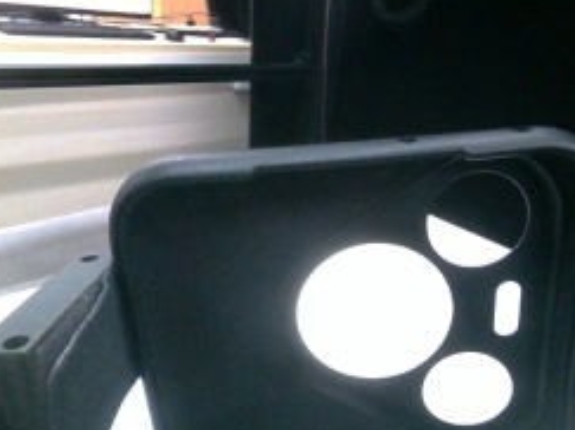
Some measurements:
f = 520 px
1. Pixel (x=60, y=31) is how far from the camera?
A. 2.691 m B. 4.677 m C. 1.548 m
C
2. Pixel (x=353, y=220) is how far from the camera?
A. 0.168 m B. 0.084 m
B
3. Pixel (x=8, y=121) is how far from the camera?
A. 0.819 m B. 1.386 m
B
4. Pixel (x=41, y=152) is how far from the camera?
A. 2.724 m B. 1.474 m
B
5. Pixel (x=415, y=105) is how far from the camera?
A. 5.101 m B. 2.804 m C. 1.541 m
C
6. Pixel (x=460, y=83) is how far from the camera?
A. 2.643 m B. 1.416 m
B
